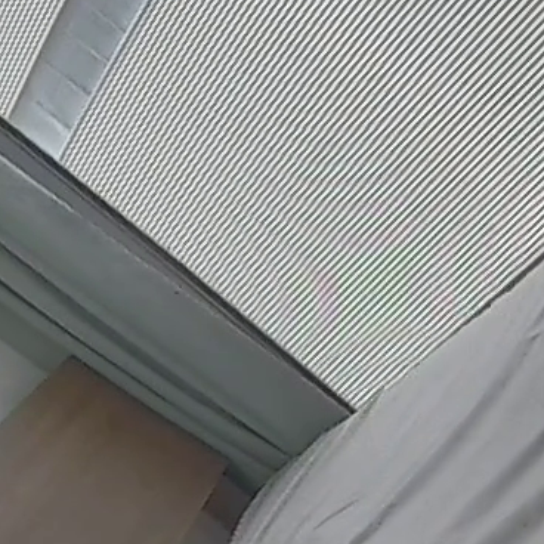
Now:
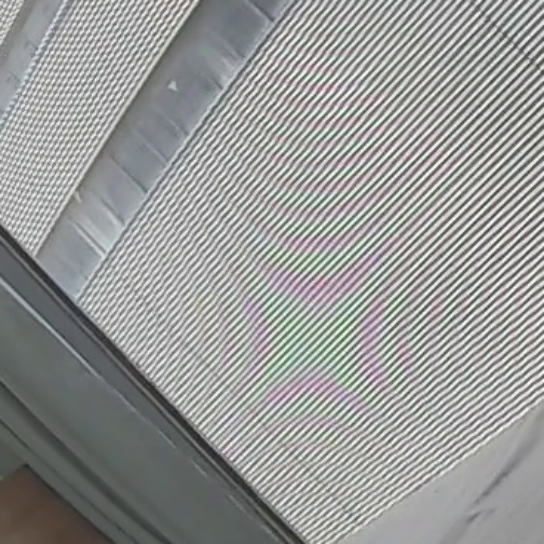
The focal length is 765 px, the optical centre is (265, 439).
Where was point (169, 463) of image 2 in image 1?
[217, 335]
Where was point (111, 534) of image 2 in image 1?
[164, 411]
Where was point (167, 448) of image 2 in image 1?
[214, 321]
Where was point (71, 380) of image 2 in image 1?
[115, 267]
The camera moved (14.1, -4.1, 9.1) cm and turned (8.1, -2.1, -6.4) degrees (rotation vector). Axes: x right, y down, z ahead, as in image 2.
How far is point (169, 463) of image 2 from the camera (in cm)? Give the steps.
In image 1: (217, 335)
Lens distortion: small
With the camera's turn undone = (217, 335) rotated by (-8.1, 2.1, 6.4) degrees = (251, 441)
Parallax in x = 251 - 169 = 82 px
Pixels from centre = 251 - 265 = -14 px
Depth = (focal length × move right - pixels from centre × move ahead) / parallax = (765 × 14.1 - (-14) × 9.1) / 82 = (10786.5 - (-127.4)) / 82 = 10913.9 / 82 = 133.1 cm
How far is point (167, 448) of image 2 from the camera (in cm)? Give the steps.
In image 1: (214, 321)
Lens distortion: small
With the camera's turn undone = (214, 321) rotated by (-8.1, 2.1, 6.4) degrees = (250, 427)
Parallax in x = 250 - 167 = 83 px
Pixels from centre = 250 - 265 = -15 px
Depth = (focal length × move right - pixels from centre × move ahead) / parallax = (765 × 14.1 - (-15) × 9.1) / 83 = (10786.5 - (-136.5)) / 83 = 10923 / 83 = 131.6 cm
